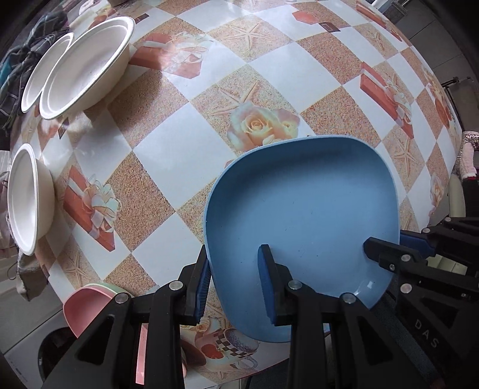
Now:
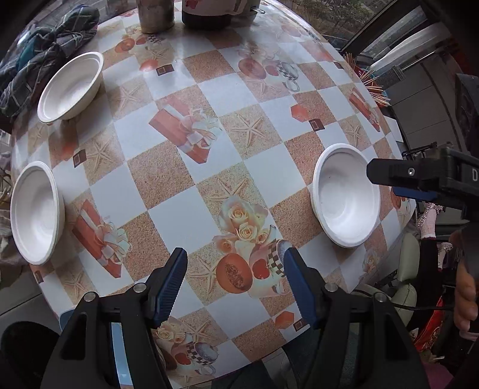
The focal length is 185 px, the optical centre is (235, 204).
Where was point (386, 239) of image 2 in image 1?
[446, 164]
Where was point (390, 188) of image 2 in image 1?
[433, 101]
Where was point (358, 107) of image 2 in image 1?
[369, 17]
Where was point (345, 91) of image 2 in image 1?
[348, 3]
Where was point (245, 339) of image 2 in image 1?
hidden
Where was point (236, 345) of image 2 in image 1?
hidden
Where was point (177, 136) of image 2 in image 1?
[160, 61]
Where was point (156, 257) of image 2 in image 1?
[150, 210]
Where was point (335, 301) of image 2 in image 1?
on the gripper
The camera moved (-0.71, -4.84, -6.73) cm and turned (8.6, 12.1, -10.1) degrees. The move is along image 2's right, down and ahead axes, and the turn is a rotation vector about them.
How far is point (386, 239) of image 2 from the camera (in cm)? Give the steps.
In image 1: (446, 164)
Lens distortion: too large to triangulate
Depth by eye ≈ 24.9 cm
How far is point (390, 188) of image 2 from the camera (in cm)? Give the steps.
In image 1: (433, 101)
Lens distortion: too large to triangulate
Depth by eye ≈ 26.0 cm
